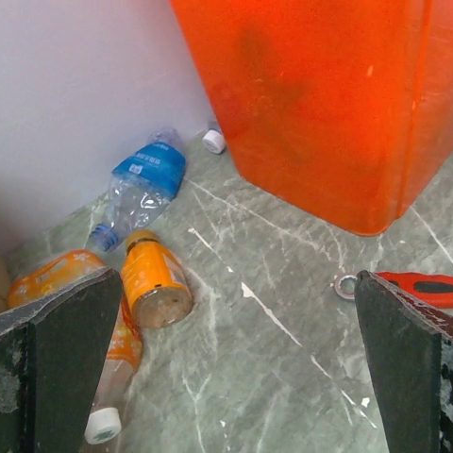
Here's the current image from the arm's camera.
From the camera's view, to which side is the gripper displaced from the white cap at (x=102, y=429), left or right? Right.
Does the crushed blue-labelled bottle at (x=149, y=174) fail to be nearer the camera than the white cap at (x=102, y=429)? Yes.
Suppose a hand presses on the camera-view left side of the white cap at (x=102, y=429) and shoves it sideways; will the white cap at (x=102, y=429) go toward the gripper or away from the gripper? Toward the gripper.
